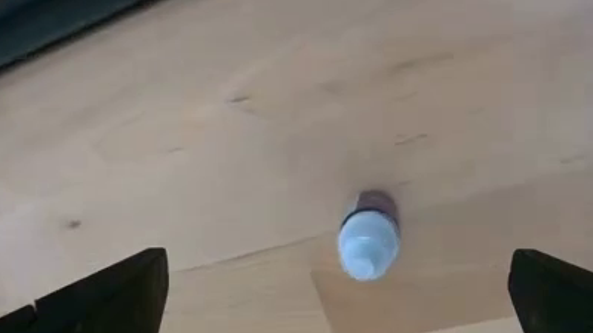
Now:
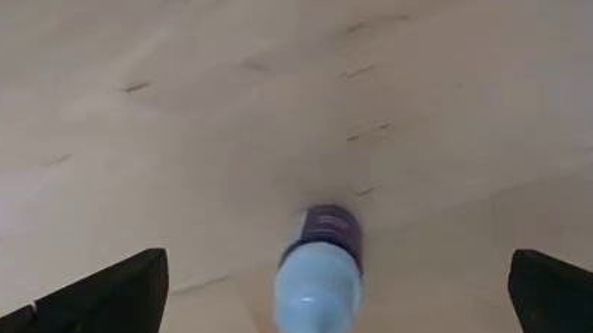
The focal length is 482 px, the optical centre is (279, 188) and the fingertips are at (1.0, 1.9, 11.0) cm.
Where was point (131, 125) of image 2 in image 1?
[233, 126]
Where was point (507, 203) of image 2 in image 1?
[512, 197]
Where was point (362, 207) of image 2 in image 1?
[401, 194]
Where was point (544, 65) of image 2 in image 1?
[543, 98]
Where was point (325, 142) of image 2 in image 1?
[377, 145]
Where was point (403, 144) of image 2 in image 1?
[435, 149]
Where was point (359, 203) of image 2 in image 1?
[399, 190]
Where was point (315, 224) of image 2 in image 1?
[366, 201]
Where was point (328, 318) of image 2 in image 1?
[377, 255]
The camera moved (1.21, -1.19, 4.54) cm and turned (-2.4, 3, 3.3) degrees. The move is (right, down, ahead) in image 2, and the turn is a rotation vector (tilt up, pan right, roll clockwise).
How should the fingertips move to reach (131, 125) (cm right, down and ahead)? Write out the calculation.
Match in image 1: (233, 126)
Lens distortion: small
With the camera's turn undone = (233, 126) rotated by (2.4, -3, -3.3) degrees = (203, 108)
Disparity in x = 203 - 131 = 72 px
Pixels from centre = 203 - 279 = -76 px
Depth = (focal length * move right - pixels from centre * move ahead) / disparity = (482 * 1.21 - (-76) * 4.54) / 72 = (583.22 - (-345.04)) / 72 = 928.26 / 72 = 12.9 cm
Right of the camera = (x - centre x) * depth / focal length = (131 - 279) * 12.9 / 482 = -4.0 cm
Down from the camera = (y - centre y) * depth / focal length = (125 - 188) * 12.9 / 482 = -1.7 cm
Offset = (right, down, depth) - fingertips = (-4.0, -1.7, 12.9) - (1.0, 1.9, 11.0) = (-5.0, -3.6, 1.9) cm
Between the fingers? no
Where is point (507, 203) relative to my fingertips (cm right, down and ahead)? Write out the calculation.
Match in image 1: (512, 197)
Lens distortion: small
With the camera's turn undone = (512, 197) rotated by (2.4, -3, -3.3) degrees = (481, 164)
Disparity in y = 164 - 203 = -39 px
Pixels from centre = 164 - 188 = -24 px
Depth = (focal length * move down - pixels from centre * move ahead) / disparity = (482 * (-1.19) - (-24) * 4.54) / (-39) = (-573.58 - (-108.96)) / (-39) = -464.62 / (-39) = 11.9 cm
Right of the camera = (x - centre x) * depth / focal length = (507 - 279) * 11.9 / 482 = 5.6 cm
Down from the camera = (y - centre y) * depth / focal length = (203 - 188) * 11.9 / 482 = 0.4 cm
Offset = (right, down, depth) - fingertips = (5.6, 0.4, 11.9) - (1.0, 1.9, 11.0) = (4.6, -1.5, 0.9) cm
Between the fingers? maybe
